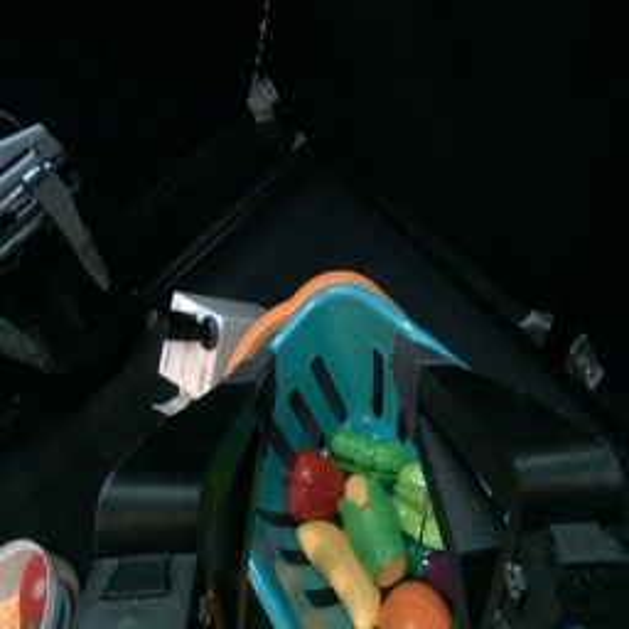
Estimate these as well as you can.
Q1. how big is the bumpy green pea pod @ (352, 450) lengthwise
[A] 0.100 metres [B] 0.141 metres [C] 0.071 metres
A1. [C]

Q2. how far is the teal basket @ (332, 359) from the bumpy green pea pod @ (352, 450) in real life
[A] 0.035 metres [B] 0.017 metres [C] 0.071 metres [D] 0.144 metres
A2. [C]

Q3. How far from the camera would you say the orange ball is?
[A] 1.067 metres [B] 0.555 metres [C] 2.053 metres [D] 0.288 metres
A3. [D]

